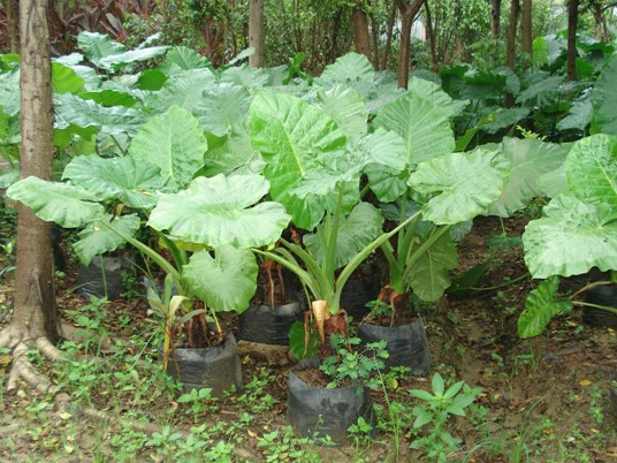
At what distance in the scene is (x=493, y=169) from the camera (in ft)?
7.73

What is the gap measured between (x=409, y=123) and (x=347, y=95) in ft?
0.88

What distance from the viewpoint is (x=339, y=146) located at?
2.46 meters

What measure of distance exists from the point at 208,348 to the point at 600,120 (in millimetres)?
1804

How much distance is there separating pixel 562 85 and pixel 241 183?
300 cm

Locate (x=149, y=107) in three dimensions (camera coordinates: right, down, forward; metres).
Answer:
(-0.72, -0.56, 3.25)

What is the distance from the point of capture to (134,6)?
8.54 metres

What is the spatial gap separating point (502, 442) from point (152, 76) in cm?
261

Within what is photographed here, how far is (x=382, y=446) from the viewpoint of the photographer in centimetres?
245

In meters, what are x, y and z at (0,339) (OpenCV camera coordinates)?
(-1.20, 0.42, 2.82)

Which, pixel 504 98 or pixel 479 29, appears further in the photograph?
pixel 479 29

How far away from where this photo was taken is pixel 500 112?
4004 mm

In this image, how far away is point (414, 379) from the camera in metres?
2.85

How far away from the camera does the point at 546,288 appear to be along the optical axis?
2527mm

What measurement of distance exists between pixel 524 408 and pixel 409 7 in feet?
6.83

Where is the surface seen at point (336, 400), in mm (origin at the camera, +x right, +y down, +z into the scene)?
(95, 566, 2404)

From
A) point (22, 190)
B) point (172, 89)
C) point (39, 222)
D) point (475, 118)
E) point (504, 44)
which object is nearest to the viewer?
point (22, 190)

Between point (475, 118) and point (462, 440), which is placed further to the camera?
point (475, 118)

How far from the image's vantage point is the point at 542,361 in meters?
3.02

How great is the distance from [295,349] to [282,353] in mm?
296

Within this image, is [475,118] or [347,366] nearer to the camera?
[347,366]

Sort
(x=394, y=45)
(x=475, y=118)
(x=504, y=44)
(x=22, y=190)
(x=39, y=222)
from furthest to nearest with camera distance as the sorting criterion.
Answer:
(x=394, y=45), (x=504, y=44), (x=475, y=118), (x=39, y=222), (x=22, y=190)

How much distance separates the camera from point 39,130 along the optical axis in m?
2.71
